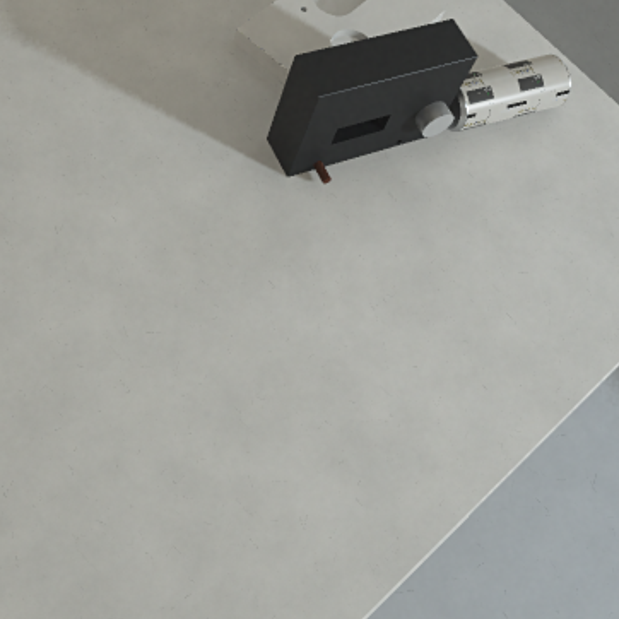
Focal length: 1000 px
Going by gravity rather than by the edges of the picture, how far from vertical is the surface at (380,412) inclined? approximately 90 degrees
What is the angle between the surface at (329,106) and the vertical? approximately 0 degrees
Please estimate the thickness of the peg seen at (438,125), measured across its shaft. approximately 3.3 cm
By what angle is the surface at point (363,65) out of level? approximately 0 degrees
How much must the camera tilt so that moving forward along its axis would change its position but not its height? approximately 60 degrees
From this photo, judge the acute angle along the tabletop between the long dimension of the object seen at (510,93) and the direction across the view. approximately 25 degrees
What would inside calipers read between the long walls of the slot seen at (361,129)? approximately 2.4 cm
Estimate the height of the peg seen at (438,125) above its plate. approximately 1.6 cm
